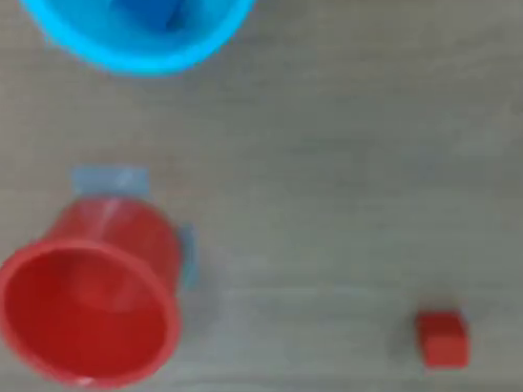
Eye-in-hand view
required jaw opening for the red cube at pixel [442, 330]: 2.8cm.
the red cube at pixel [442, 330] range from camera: 38.5cm.
